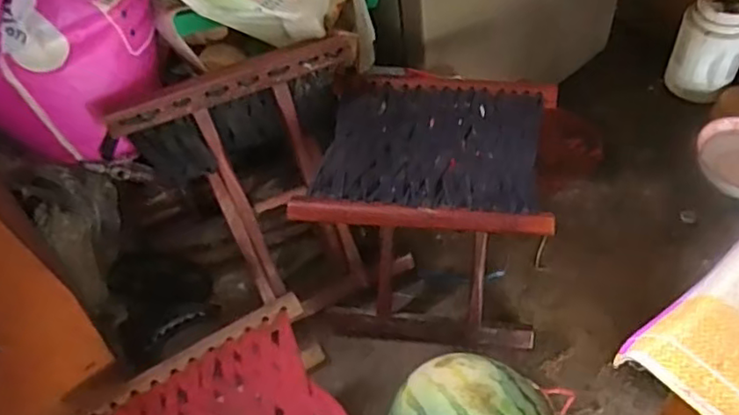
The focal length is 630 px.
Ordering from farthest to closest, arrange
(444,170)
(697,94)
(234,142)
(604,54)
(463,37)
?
1. (604,54)
2. (697,94)
3. (463,37)
4. (234,142)
5. (444,170)

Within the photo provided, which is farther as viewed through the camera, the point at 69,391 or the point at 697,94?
the point at 697,94

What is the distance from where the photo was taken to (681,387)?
32.9 cm

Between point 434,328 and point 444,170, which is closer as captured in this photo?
point 444,170

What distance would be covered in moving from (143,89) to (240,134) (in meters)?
0.147

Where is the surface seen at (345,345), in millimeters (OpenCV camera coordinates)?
(-32, 207, 944)

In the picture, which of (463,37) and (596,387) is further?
(463,37)

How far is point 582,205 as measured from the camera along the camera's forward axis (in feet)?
3.432

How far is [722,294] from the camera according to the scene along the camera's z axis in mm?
352

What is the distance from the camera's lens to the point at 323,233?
3.525 ft

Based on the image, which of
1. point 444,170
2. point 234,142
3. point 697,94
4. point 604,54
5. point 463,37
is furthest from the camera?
point 604,54

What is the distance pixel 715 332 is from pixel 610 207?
72.6 cm

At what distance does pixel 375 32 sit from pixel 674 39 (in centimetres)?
63.1

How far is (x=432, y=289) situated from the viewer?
0.991m

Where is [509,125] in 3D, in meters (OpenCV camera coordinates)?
(0.185, -0.108, 0.805)

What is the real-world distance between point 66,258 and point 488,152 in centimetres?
65.0

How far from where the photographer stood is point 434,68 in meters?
0.995

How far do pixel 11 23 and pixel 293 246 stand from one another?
50.0 cm

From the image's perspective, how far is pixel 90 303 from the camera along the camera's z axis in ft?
3.274

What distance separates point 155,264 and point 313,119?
0.368 m

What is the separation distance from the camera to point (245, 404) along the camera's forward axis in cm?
75.8

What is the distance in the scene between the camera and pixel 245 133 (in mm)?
890

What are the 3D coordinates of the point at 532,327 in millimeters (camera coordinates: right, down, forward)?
(246, 180, 909)
